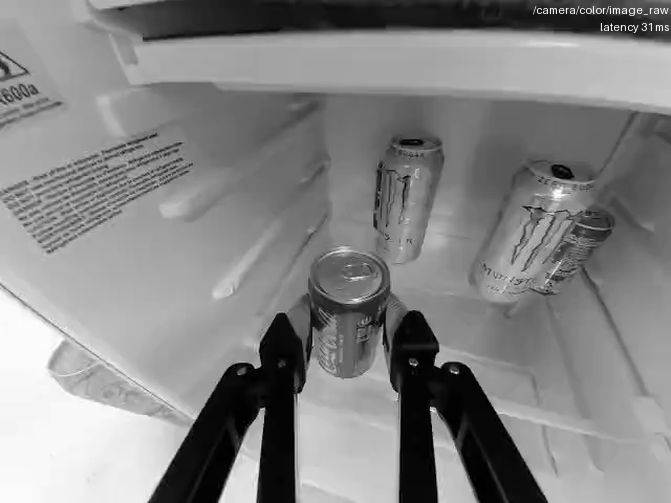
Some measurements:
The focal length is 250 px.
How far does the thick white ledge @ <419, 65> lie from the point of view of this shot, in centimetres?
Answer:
9.0 centimetres
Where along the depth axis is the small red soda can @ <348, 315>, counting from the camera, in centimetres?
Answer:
14.8 centimetres
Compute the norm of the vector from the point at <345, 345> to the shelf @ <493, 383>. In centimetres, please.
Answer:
33.3 centimetres
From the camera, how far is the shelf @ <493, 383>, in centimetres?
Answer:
37.9 centimetres
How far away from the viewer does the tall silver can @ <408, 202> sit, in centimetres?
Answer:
27.7 centimetres
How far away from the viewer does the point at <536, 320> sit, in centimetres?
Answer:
40.6 centimetres
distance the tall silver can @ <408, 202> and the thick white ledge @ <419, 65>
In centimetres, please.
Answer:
19.1 centimetres
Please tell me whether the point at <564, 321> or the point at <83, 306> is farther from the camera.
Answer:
The point at <564, 321>
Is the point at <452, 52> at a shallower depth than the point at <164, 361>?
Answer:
Yes
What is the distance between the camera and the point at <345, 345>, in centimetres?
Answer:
16.9 centimetres
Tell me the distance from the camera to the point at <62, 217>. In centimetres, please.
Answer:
10.8 centimetres
